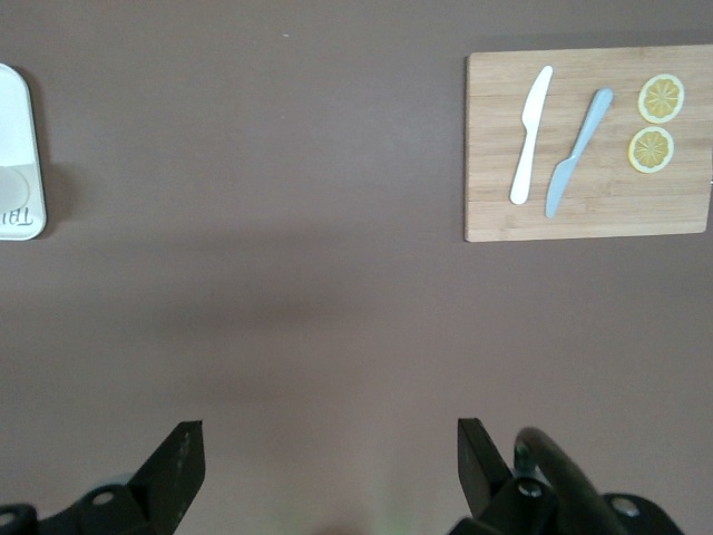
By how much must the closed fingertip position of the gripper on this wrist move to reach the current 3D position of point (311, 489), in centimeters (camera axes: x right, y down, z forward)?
(-6.4, 28.5, 50.6)

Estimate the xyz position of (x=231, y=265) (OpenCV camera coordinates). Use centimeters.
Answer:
(-17.7, -0.5, 59.5)

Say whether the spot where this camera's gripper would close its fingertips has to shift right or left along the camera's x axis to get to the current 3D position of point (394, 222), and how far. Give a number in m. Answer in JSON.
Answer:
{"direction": "right", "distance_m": 0.059}

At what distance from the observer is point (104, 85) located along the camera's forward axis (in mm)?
544

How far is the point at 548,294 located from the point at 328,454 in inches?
15.92

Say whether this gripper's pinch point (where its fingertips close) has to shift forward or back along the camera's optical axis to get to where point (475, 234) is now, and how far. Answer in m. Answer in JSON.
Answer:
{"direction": "forward", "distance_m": 0.416}

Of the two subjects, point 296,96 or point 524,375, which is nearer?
point 296,96

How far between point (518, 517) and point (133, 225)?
1.988 ft

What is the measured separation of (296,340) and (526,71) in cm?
47.0

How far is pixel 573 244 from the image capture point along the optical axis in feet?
1.96

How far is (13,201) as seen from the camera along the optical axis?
567 mm

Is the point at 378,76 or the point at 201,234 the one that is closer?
the point at 378,76

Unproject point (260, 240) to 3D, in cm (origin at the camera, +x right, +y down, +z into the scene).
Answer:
(-13.5, -4.0, 58.8)

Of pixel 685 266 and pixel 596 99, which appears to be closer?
pixel 596 99

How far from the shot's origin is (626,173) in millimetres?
571

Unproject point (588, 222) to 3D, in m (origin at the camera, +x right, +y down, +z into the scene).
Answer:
(0.312, -0.064, 0.583)

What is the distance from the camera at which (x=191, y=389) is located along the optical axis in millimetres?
631

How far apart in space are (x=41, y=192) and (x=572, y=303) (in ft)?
2.44

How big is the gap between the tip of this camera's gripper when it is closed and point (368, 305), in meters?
0.45

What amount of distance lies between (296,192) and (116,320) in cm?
31.7

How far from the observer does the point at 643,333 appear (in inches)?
24.66

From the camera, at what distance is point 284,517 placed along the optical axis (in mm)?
679

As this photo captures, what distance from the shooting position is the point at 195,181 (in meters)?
0.57

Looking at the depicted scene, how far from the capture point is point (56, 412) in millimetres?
635

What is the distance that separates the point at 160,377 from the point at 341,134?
1.417 feet
